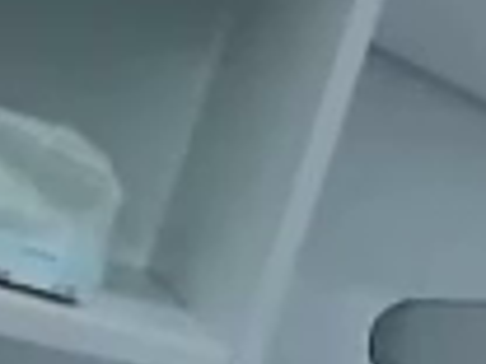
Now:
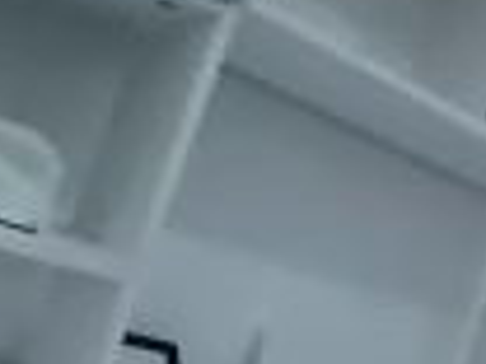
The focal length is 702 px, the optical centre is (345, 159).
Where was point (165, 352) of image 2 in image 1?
out of view
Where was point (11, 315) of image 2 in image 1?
out of view
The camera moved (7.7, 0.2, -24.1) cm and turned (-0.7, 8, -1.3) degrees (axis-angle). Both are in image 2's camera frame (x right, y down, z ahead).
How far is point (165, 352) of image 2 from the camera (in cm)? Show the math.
Match in image 1: out of view, so can't triangulate
Depth ~ 82.8 cm
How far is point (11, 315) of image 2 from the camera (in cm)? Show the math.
Match in image 1: out of view, so can't triangulate
Depth ~ 72.9 cm
